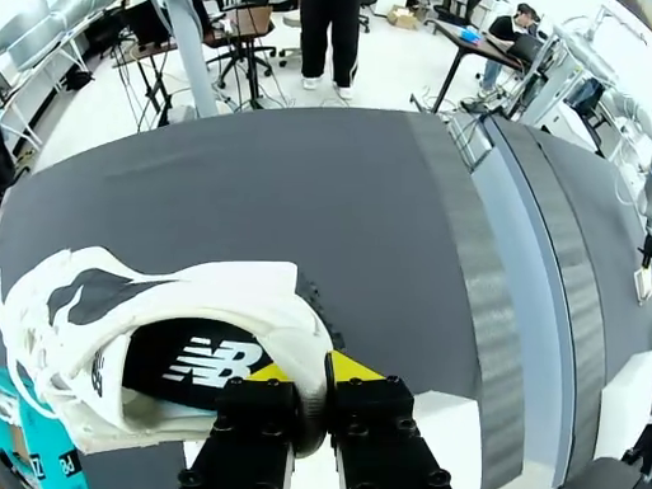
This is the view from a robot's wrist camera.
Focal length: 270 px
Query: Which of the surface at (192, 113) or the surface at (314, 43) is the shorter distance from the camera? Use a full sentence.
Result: Of the surface at (192, 113) and the surface at (314, 43), nearest the camera position is the surface at (192, 113).
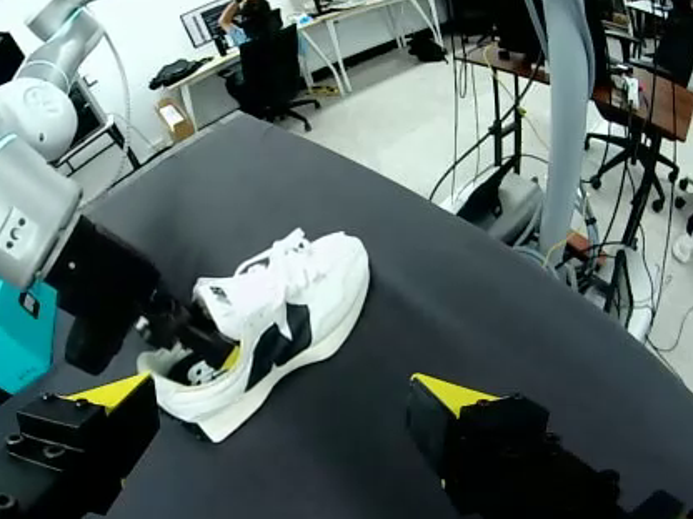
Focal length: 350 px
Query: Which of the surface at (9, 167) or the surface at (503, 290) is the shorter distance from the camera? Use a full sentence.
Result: Of the surface at (9, 167) and the surface at (503, 290), nearest the camera position is the surface at (9, 167).
